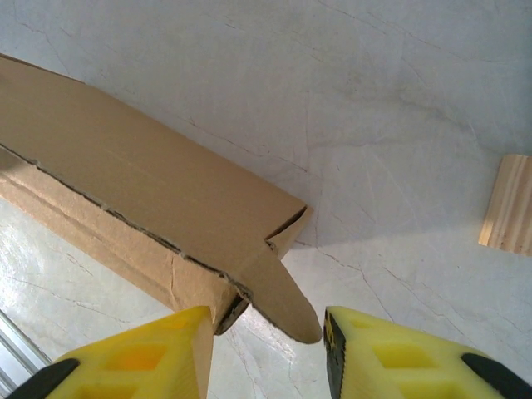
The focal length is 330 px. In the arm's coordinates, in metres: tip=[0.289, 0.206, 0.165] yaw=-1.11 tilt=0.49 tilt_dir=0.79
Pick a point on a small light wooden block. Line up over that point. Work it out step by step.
Small light wooden block: pixel (509, 203)
Spot straight below the gripper: (301, 248)
Offset right in the image ≈ 0.130 m
Offset up in the image ≈ 0.033 m
Image right, in the arm's axes = (cos(yaw), sin(yaw)) = (cos(-1.11), sin(-1.11)) = (0.445, -0.896)
Image up, in the arm's axes = (-sin(yaw), cos(yaw)) = (0.896, 0.445)
Move = offset right × image right + offset up × image up = 0.130 × (0.445, -0.896) + 0.033 × (0.896, 0.445) = (0.087, -0.102) m
Target = tip + move = (0.289, 0.206) + (0.087, -0.102) = (0.376, 0.104) m
Length of the move = √(0.087² + (-0.102)²) = 0.134 m
Lined up before moving (within 0.02 m)? 0.134 ≥ 0.02, so no
